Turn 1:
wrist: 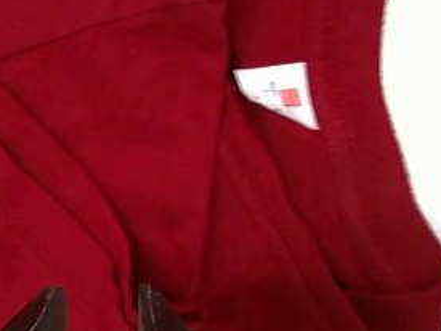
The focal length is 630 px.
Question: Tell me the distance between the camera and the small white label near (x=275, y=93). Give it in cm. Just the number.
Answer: 23.0

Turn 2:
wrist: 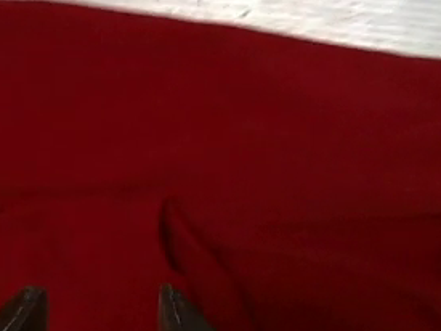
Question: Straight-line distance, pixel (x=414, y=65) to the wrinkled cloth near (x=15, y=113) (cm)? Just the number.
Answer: 15.8

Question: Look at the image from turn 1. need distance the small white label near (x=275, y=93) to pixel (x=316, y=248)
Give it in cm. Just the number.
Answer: 5.6

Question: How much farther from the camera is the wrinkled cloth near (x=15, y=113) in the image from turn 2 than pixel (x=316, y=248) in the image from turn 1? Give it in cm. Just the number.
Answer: 3.6

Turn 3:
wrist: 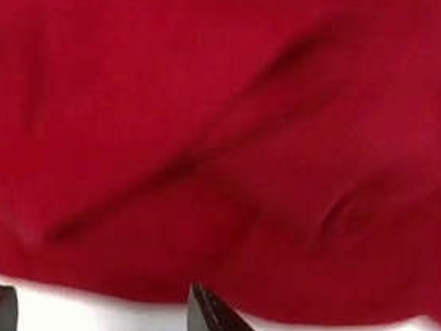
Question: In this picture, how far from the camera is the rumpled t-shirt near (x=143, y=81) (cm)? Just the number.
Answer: 18.8

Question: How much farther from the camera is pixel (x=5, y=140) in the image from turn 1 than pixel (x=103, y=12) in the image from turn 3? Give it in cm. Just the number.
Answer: 5.1

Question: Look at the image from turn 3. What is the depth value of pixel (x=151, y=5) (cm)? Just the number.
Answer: 18.6

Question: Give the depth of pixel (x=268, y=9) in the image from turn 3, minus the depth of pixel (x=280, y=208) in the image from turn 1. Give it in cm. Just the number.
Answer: -4.0

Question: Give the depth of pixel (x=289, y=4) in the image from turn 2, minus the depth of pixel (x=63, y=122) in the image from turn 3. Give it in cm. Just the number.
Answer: 6.5

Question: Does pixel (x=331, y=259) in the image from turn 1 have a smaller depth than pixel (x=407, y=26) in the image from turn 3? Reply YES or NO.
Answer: NO

